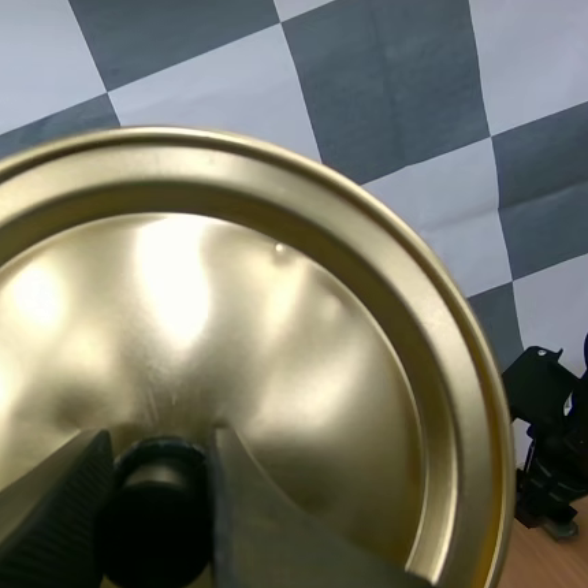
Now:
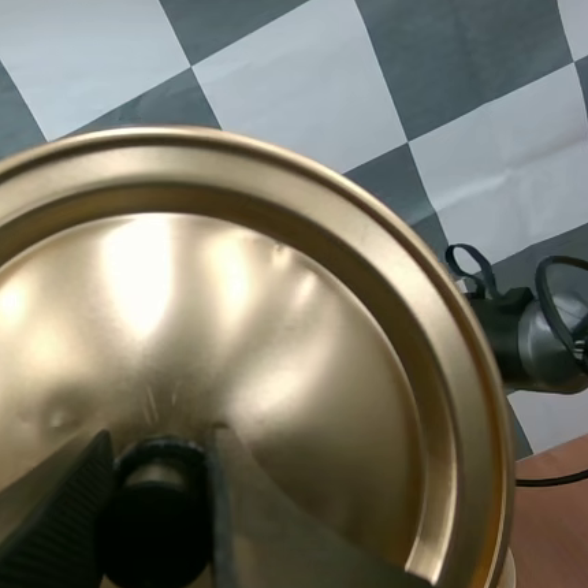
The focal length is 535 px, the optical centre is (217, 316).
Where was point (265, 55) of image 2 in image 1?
[191, 90]
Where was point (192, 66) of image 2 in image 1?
[108, 92]
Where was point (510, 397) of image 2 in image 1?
hidden
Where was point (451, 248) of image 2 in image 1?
hidden
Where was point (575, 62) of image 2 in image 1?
[491, 136]
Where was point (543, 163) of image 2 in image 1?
[456, 229]
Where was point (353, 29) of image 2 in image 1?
[284, 75]
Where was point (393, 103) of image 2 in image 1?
[319, 155]
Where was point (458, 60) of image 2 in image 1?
[386, 121]
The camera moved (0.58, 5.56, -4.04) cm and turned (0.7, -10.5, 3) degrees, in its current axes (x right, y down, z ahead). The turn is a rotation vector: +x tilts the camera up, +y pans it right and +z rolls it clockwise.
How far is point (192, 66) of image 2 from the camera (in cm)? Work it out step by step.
Match in image 1: (108, 92)
Lens distortion: small
With the camera's turn undone = (108, 92) rotated by (-0.7, 10.5, -3) degrees = (197, 108)
Shift in y = 108 - 66 = 42 px
Pixels from centre = 108 - 316 = -208 px
Depth = (focal length * move down - pixels from centre * move ahead) / shift = (535 * 5.56 - (-208) * (-4.04)) / 42 = (2974.6 - 840.32) / 42 = 2134.28 / 42 = 50.8 cm
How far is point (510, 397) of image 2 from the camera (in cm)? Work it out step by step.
Match in image 1: hidden, so can't triangulate
Depth by eye ≈ 61.3 cm
